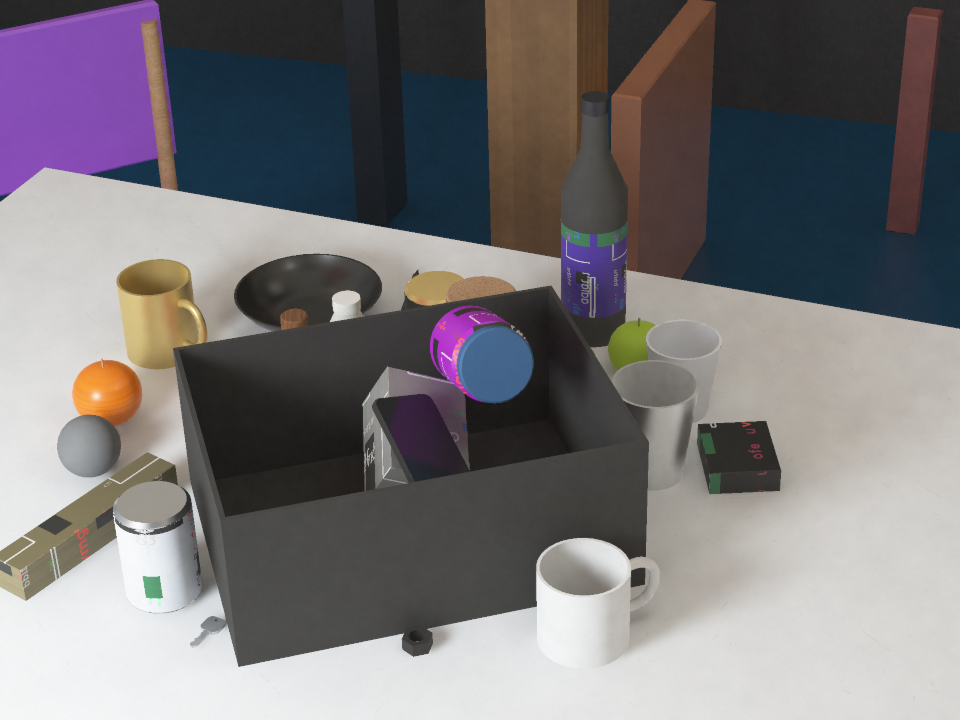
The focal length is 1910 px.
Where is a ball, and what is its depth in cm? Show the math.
Location: (89, 446)
Edge pixels: (57, 446), (120, 446)
Apparent size = 120 − 57 = 63 px
Actual size ≈ 6.5 cm
Distance = focal length × actual size / apparent size = 1910 × 6.5 / 63 = 197.1 cm
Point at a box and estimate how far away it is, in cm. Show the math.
Location: (74, 530)
Edge pixels: (72, 503), (101, 546)
Apparent size = √((101 − 72)² + (546 − 503)²) = 52 px
Actual size ≈ 5.2 cm
Distance = focal length × actual size / apparent size = 1910 × 5.2 / 52 = 191.0 cm
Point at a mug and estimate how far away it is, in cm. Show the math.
Location: (587, 618)
Edge pixels: (563, 664), (609, 543)
Apparent size = √((609 − 563)² + (664 − 543)²) = 129 px
Actual size ≈ 11.9 cm
Distance = focal length × actual size / apparent size = 1910 × 11.9 / 129 = 176.2 cm
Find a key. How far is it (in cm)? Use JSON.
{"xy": [209, 628], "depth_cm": 181.9}
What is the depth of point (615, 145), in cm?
358.1
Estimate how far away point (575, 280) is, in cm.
218.8
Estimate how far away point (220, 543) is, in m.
1.73
